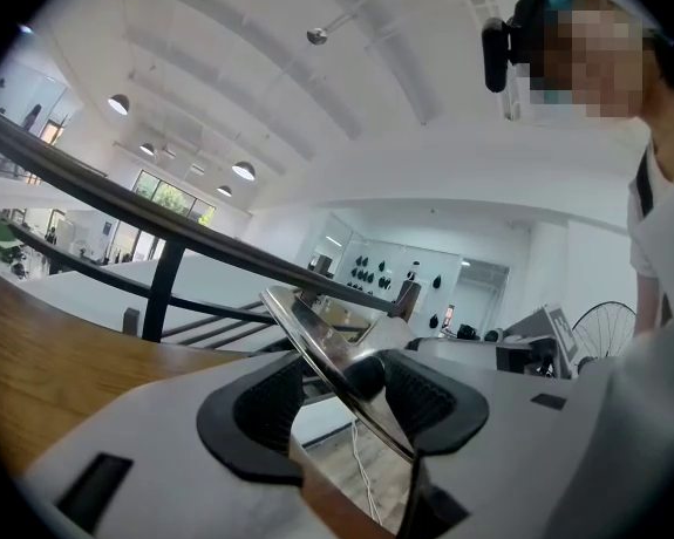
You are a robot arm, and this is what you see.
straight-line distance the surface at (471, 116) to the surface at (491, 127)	38 centimetres
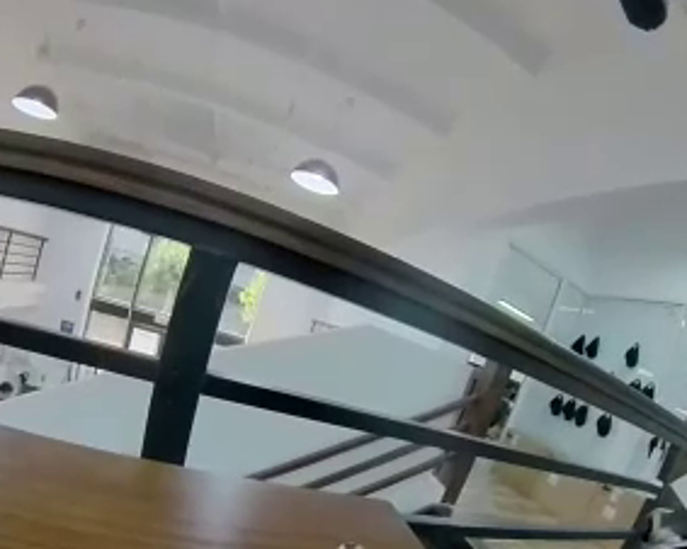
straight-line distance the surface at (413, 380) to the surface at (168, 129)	602 centimetres
